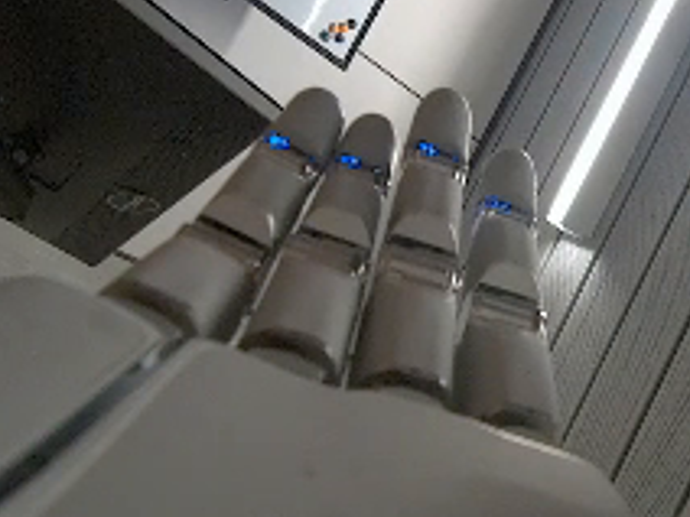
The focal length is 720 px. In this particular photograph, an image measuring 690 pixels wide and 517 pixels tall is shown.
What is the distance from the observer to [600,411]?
68.10 inches

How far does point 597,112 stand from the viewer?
2.06 meters

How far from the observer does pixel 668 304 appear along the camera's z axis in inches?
65.75

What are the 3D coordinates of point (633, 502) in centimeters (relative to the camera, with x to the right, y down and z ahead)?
(64.9, 51.6, 154.5)

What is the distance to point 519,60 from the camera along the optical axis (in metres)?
2.71

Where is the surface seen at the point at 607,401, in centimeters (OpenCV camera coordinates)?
(65.4, 33.6, 171.8)

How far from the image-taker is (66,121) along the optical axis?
100.6 cm

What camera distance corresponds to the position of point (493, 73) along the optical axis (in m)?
2.68

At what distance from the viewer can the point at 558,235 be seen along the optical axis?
83.79 inches

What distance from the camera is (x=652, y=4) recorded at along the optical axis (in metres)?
1.98

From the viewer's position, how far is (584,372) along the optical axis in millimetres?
1827

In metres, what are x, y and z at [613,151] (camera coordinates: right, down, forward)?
(0.791, -0.294, 2.004)
